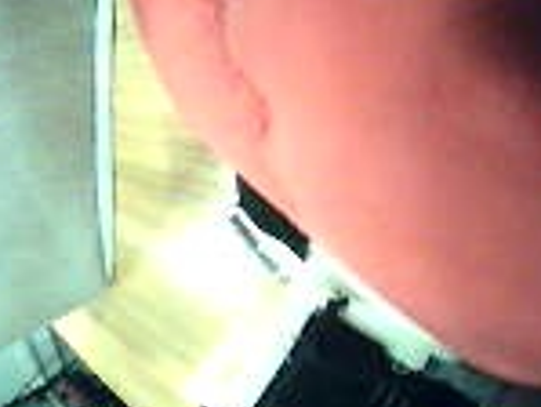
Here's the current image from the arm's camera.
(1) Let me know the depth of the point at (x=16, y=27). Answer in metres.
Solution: 0.061
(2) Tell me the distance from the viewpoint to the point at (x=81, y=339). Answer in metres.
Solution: 0.209
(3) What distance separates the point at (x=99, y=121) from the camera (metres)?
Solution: 0.108
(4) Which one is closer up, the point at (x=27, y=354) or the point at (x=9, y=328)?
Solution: point at (x=9, y=328)
